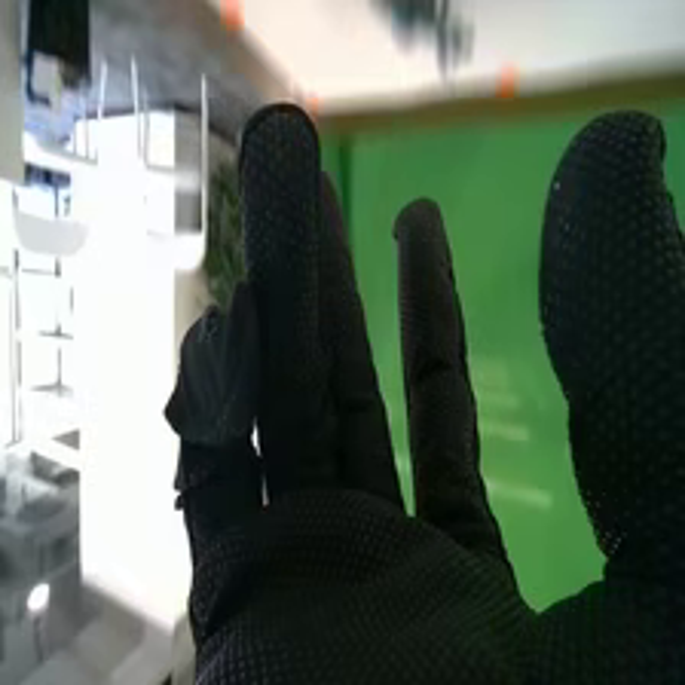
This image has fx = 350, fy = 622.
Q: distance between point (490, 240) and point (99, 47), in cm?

A string stretched from point (490, 240) to point (99, 47) would measure 245 cm.

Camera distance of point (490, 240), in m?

The distance between the lens and point (490, 240) is 1.08 m.

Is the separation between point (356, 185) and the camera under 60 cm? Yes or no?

No.

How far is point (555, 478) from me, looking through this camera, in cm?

Seen from the camera, point (555, 478) lies at a depth of 105 cm.

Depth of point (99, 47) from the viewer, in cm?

The z-distance from the camera to point (99, 47) is 217 cm.

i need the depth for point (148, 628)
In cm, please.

Point (148, 628) sits 270 cm from the camera.

